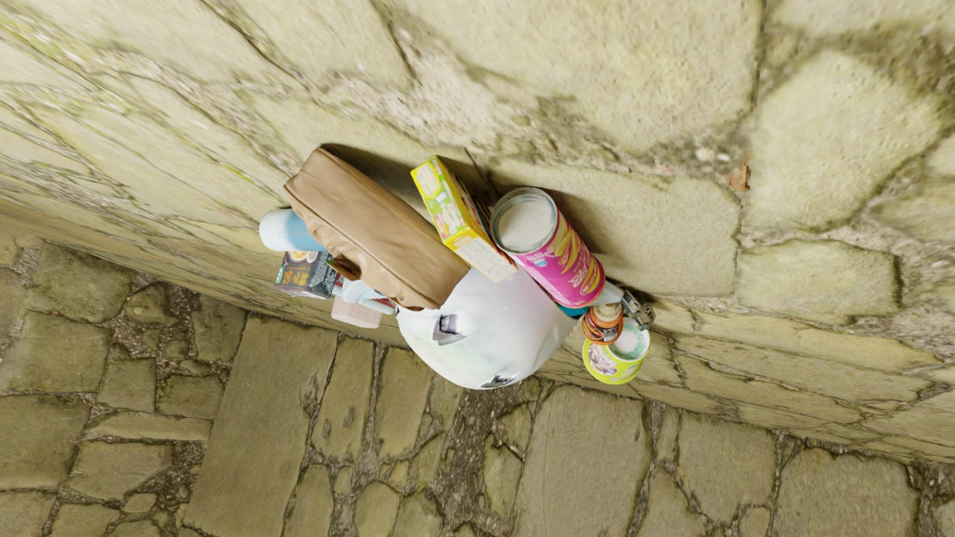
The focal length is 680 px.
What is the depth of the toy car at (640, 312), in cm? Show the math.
Edges: (622, 296), (652, 324)
Actual size across the view ~ 5.9 cm
Size in the image = sqrt((652 - 622)**2 + (324 - 296)**2) = 41 px
Distance from the camera = focal length * actual size / size in the image = 680 * 5.9 / 41 = 97.9 cm
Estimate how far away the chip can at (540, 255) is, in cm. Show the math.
Edges: (500, 198), (600, 294)
Actual size across the view ~ 15.0 cm
Size in the image = sqrt((600 - 500)**2 + (294 - 198)**2) = 139 px
Distance from the camera = focal length * actual size / size in the image = 680 * 15.0 / 139 = 73.4 cm
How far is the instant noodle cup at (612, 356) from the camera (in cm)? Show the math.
Edges: (581, 351), (648, 351)
Actual size across the view ~ 11.7 cm
Size in the image = 648 - 581 = 67 px
Distance from the camera = focal length * actual size / size in the image = 680 * 11.7 / 67 = 118.7 cm
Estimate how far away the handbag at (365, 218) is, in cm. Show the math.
Edges: (293, 176), (449, 296)
Actual size across the view ~ 20.8 cm
Size in the image = sqrt((449 - 293)**2 + (296 - 176)**2) = 197 px
Distance from the camera = focal length * actual size / size in the image = 680 * 20.8 / 197 = 71.8 cm
